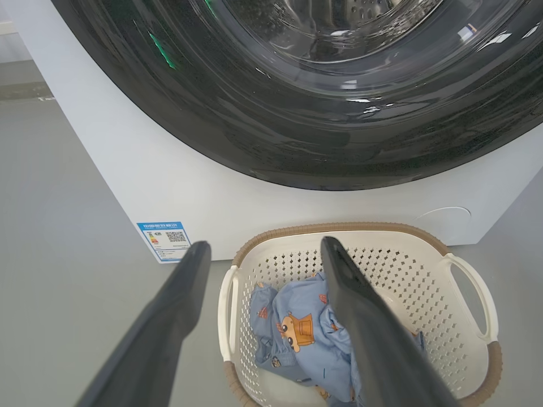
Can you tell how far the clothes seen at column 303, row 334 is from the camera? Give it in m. 0.344
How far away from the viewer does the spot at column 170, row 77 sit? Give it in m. 0.219
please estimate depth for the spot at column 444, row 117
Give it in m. 0.253
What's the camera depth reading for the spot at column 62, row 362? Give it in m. 0.408
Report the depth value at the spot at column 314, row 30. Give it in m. 0.262
